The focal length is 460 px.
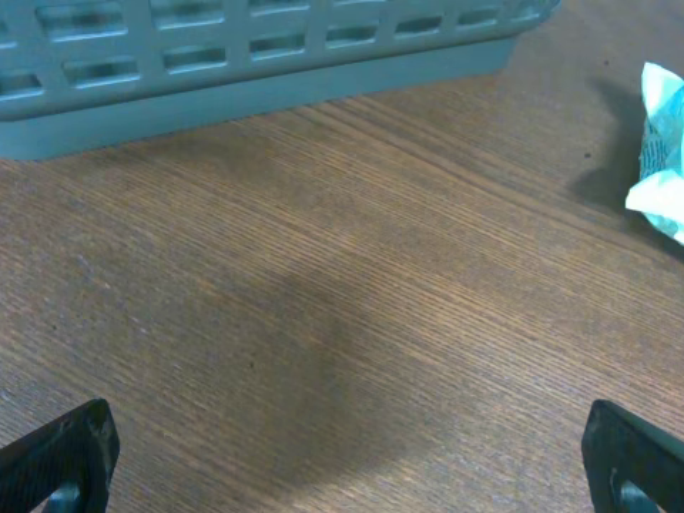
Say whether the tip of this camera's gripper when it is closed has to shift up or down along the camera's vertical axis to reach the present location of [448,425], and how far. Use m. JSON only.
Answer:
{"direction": "down", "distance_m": 0.032}

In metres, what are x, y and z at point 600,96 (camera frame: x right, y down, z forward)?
(0.172, -0.107, 0.302)

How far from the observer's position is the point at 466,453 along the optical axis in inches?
6.99

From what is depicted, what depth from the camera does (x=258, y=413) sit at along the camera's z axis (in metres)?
0.176

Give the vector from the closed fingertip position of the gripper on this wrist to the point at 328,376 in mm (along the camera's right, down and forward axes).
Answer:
(-7, 14, 92)

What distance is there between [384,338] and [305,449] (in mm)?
55

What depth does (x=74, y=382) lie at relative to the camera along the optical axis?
0.174m

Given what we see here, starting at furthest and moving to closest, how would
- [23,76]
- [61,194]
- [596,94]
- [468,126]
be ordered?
[596,94] → [468,126] → [61,194] → [23,76]

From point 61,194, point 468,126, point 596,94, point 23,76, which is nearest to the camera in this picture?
point 23,76

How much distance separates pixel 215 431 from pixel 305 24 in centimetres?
17.4

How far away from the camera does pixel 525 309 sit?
0.699ft

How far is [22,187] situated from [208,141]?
0.285ft

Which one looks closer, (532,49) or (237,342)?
(237,342)

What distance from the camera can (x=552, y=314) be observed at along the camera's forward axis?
0.214 metres

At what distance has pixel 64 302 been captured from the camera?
18.9cm

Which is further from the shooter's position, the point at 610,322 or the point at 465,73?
the point at 465,73

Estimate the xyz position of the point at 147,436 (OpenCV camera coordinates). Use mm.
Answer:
(-70, 65, 167)

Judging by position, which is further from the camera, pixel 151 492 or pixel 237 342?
pixel 237 342

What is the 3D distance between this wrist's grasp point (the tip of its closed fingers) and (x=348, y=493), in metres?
0.087

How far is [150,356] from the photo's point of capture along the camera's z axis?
0.182 meters

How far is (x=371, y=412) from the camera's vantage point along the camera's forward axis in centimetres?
18.2

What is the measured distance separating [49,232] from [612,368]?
25.6cm

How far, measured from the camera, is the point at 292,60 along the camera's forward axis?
22.3 centimetres

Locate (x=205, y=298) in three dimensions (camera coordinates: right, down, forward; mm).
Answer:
(-57, 18, 197)

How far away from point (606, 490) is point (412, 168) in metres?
0.187

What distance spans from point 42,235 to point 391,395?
6.48 inches

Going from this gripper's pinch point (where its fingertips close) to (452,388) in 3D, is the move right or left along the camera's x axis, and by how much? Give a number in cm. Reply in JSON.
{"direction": "right", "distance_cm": 4.4}
